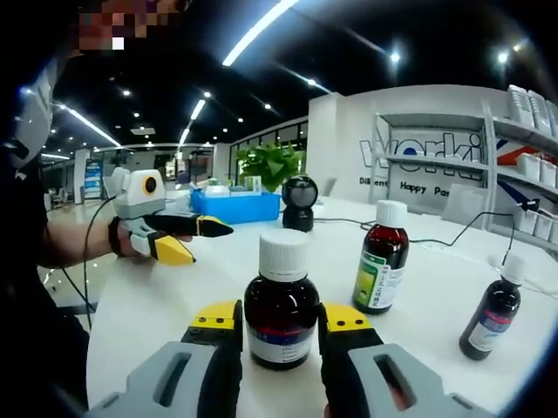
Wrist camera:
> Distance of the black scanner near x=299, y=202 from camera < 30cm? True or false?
false
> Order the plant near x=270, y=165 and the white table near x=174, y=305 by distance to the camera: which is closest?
the white table
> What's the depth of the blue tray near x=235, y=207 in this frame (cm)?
48.3cm
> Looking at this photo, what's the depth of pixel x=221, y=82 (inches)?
107.7in
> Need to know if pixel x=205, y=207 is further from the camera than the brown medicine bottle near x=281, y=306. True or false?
true
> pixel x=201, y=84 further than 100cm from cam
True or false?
true
